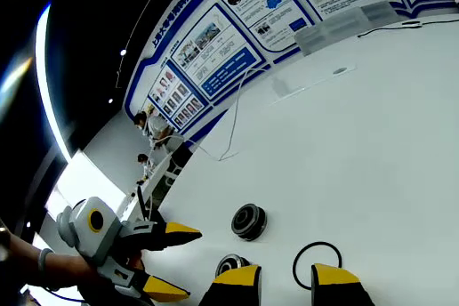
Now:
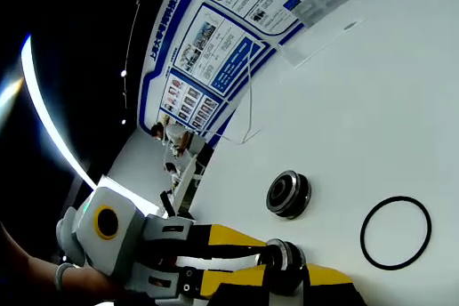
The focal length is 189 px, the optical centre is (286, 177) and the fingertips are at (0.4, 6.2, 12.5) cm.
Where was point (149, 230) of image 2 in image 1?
[124, 231]
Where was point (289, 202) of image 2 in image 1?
[249, 228]
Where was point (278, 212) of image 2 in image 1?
[239, 234]
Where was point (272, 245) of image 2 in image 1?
[230, 259]
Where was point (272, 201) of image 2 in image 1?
[236, 225]
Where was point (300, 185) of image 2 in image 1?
[258, 217]
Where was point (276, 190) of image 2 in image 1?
[240, 217]
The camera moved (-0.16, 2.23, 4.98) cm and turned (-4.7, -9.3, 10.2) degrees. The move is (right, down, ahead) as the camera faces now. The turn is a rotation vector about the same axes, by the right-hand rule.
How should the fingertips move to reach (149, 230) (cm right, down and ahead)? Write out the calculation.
Same point in image 1: (124, 231)
Lens distortion: too large to triangulate
Depth by eye: about 14.0 cm
Right of the camera: about -13.0 cm
Down from the camera: about 5.1 cm
Offset = (right, down, depth) - fingertips = (-13.0, 5.1, 14.0) - (0.4, 6.2, 12.5) = (-13.4, -1.1, 1.5) cm
Would the fingertips close on that exact spot? no
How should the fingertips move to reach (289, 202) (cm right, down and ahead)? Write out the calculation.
Same point in image 1: (249, 228)
Lens distortion: too large to triangulate
Depth by eye: about 15.3 cm
Right of the camera = (x - centre x) * depth / focal length = (289 - 286) * 15.3 / 189 = 0.2 cm
Down from the camera = (y - centre y) * depth / focal length = (202 - 177) * 15.3 / 189 = 2.0 cm
Offset = (right, down, depth) - fingertips = (0.2, 2.0, 15.3) - (0.4, 6.2, 12.5) = (-0.2, -4.2, 2.8) cm
Would the fingertips close on that exact spot? no
